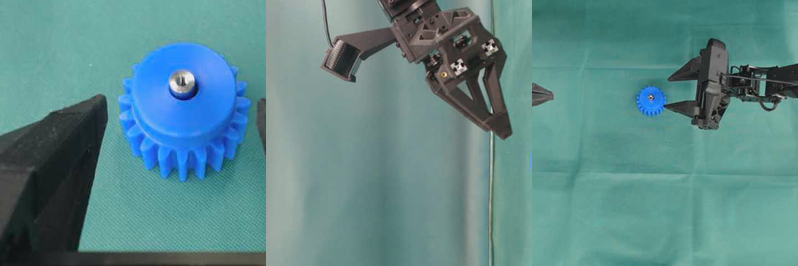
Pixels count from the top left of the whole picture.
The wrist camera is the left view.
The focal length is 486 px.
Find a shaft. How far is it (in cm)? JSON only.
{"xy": [182, 82], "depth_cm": 22.2}
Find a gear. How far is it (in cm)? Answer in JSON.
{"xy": [182, 120], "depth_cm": 21.7}
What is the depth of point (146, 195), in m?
0.247
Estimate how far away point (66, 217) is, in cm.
12.3
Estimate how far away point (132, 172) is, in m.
0.252
